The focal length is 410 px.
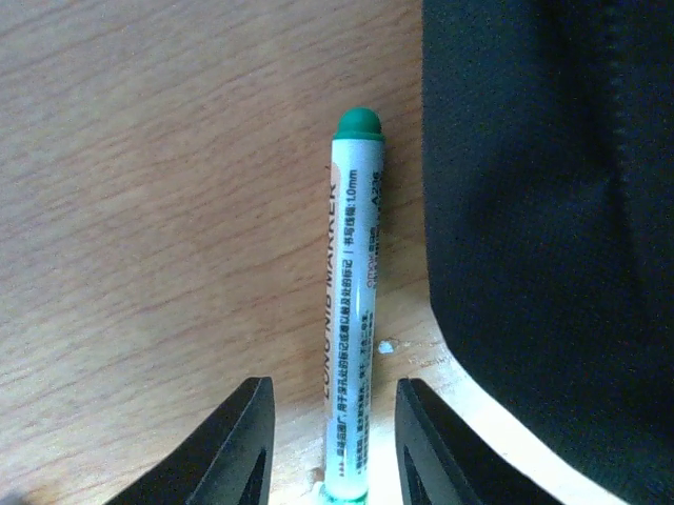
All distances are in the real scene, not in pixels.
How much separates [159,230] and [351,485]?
79mm

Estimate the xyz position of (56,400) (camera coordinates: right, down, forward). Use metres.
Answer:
(-0.075, 0.040, 0.111)

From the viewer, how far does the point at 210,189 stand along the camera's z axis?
0.10m

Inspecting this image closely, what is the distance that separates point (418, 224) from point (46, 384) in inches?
4.23

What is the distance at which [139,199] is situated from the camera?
10.2 centimetres

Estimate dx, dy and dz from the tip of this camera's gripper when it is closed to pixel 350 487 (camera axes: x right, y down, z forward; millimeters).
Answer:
(3, 23, 5)

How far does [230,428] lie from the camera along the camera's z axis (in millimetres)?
69

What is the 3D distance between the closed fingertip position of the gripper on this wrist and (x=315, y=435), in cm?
2.1

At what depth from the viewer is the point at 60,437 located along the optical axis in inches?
4.41

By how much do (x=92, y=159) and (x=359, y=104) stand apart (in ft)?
0.22

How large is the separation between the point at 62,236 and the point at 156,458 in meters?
0.07

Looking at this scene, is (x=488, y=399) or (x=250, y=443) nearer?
(x=250, y=443)

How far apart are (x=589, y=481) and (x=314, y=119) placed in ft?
0.39

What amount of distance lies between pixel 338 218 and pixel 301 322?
3.1cm

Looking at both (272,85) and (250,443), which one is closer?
(250,443)

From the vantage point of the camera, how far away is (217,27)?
9.6 cm

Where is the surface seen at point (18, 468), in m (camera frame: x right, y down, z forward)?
(-0.088, 0.060, 0.114)

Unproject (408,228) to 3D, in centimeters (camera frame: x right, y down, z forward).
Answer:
(1.9, -0.6, 10.2)

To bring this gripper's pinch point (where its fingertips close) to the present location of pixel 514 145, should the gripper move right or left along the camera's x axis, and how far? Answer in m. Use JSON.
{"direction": "right", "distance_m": 0.038}

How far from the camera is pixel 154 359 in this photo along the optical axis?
108 millimetres

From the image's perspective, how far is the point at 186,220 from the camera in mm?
103

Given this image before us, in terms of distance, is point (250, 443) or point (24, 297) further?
point (24, 297)

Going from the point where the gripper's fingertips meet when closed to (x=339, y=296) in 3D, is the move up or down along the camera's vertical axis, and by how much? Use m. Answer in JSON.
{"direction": "up", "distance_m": 0.025}

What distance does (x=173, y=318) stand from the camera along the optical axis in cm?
10.6

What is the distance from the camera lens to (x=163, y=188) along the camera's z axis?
0.334 feet
